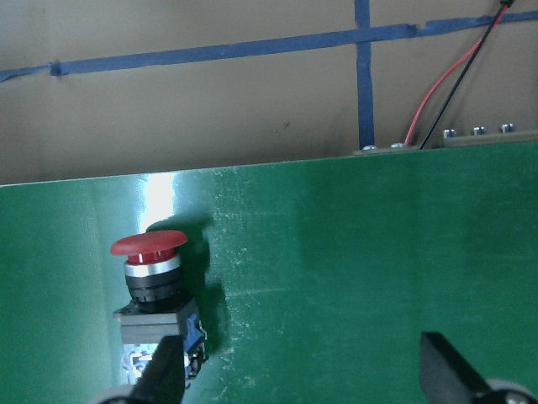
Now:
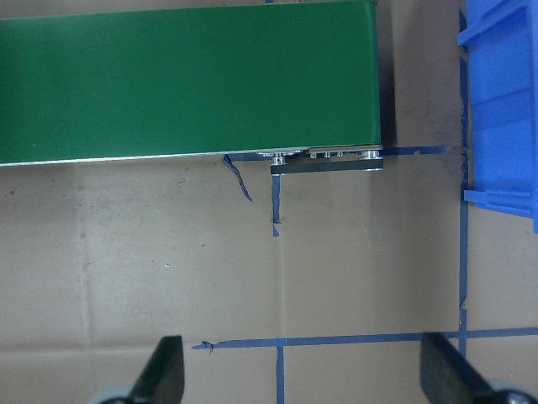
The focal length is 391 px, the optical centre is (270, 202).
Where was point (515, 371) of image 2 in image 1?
out of view
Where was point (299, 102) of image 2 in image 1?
hidden
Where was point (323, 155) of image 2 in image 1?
out of view
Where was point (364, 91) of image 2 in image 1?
out of view
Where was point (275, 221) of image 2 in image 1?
out of view
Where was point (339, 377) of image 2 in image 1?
out of view
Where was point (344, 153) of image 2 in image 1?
out of view
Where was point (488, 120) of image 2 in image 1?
out of view
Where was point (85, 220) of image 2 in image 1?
out of view
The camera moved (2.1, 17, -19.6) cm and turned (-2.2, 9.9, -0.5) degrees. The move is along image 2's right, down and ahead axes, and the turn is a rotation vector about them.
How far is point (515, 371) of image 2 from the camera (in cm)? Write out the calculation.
Same point in image 1: out of view, so can't triangulate
Depth by eye ~ 51.4 cm
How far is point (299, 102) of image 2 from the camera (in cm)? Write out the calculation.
Same point in image 1: hidden, so can't triangulate
Depth by eye ~ 41.5 cm
